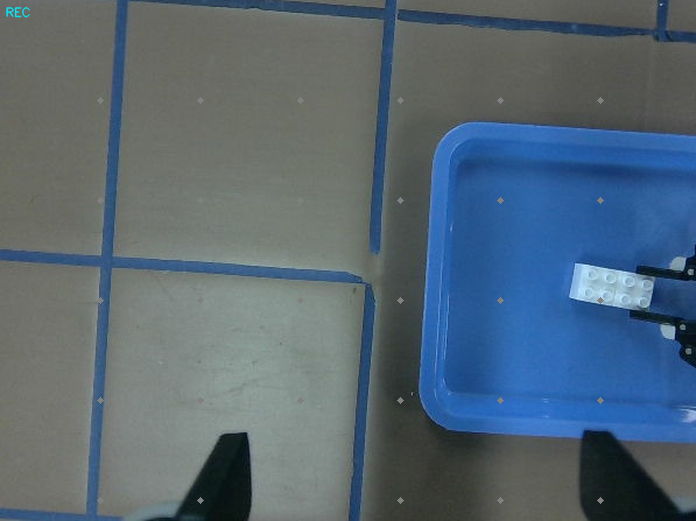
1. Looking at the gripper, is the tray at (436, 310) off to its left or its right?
right
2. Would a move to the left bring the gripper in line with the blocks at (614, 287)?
No
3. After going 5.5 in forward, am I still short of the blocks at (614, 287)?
Yes
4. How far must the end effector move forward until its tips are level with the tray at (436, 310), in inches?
11.9
